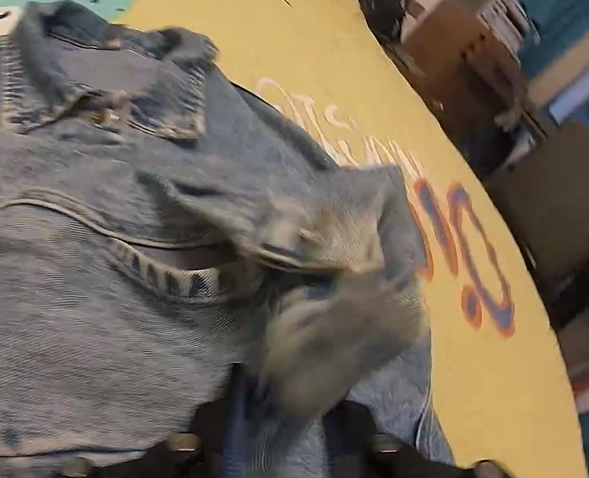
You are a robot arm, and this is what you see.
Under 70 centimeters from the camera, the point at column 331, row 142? Yep
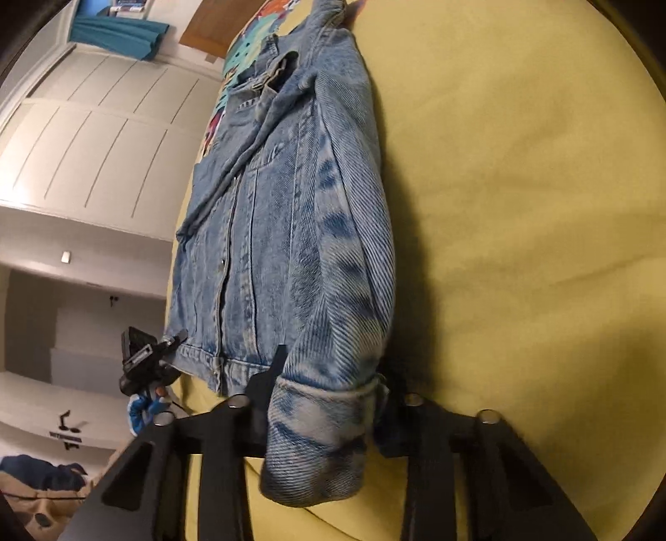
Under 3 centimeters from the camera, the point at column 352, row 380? Nope
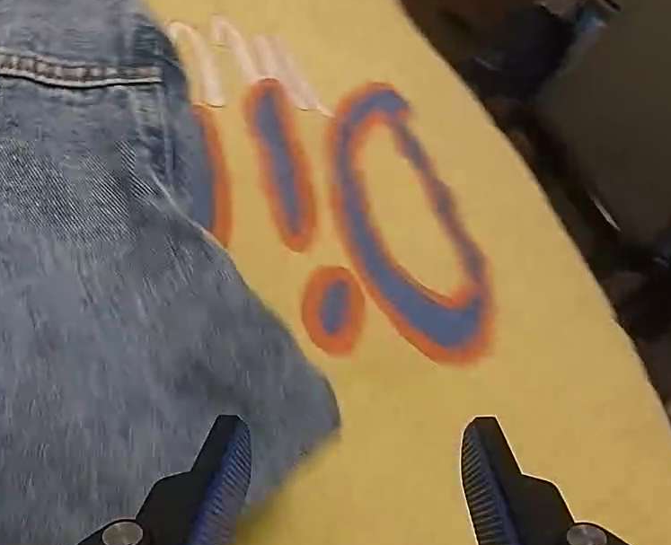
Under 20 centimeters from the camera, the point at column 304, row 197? Nope
